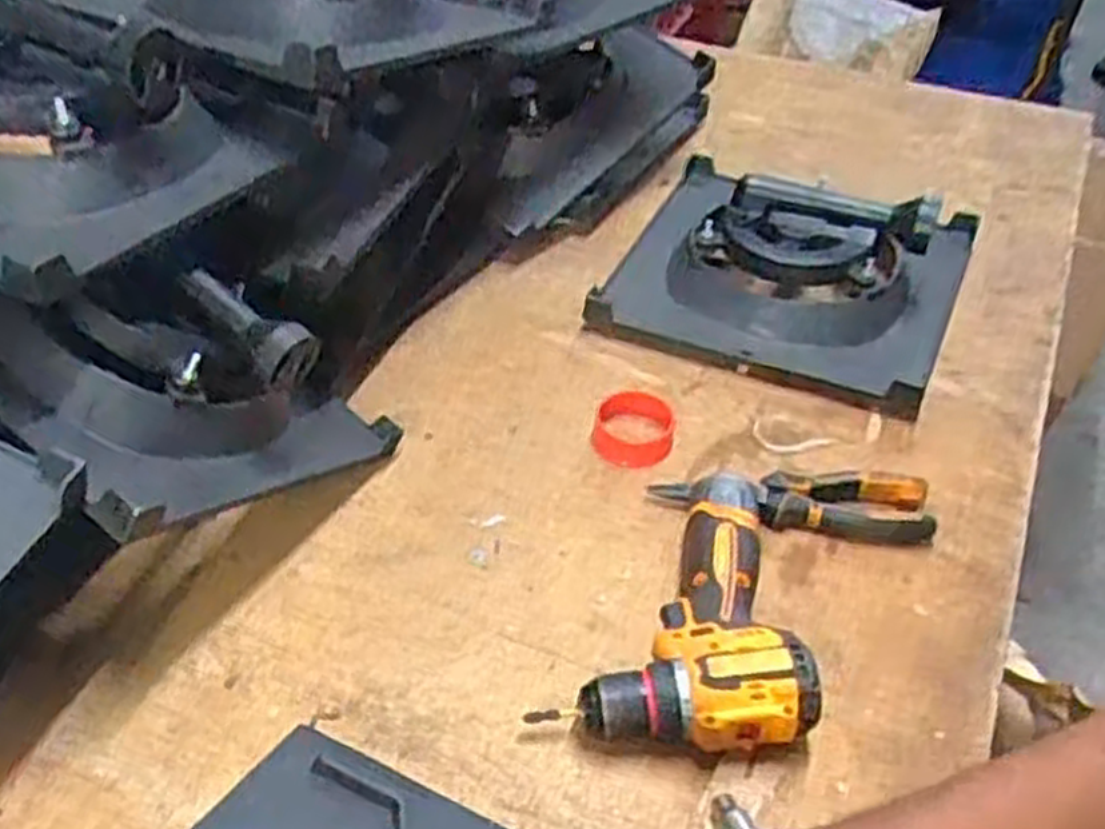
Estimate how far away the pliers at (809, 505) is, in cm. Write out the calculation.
Opposite edges: (648, 496), (931, 514)
True size across the line of sight ≈ 21.5 cm
Size in the image = √((931 - 648)² + (514 - 496)²) = 284 px
Focal length ≈ 1060 px
Distance = focal length · true size / size in the image = 1060 · 21.5 / 284 = 80.2 cm
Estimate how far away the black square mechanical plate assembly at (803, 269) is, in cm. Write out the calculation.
Opposite edges: (592, 289), (929, 381)
True size across the line of sight ≈ 32.1 cm
Size in the image = √((929 - 592)² + (381 - 289)²) = 349 px
Distance = focal length · true size / size in the image = 1060 · 32.1 / 349 = 97.5 cm
